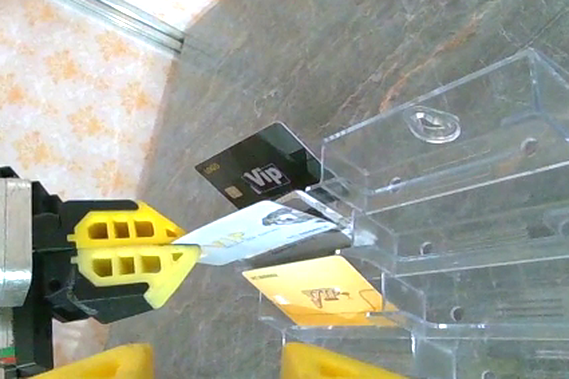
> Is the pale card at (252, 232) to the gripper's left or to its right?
right
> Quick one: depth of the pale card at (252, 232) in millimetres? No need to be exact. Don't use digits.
two hundred sixty-five millimetres
